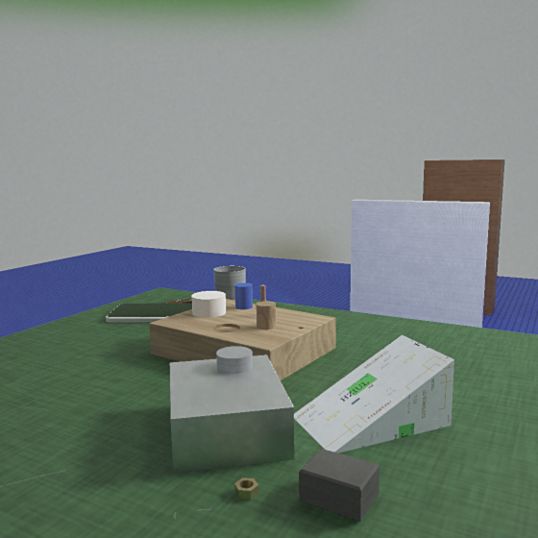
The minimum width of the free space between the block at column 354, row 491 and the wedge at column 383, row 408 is 0.03 metres.
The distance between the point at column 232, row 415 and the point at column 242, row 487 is 0.05 metres.
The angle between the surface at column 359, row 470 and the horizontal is 0°.
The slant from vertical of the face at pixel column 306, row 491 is 0°.
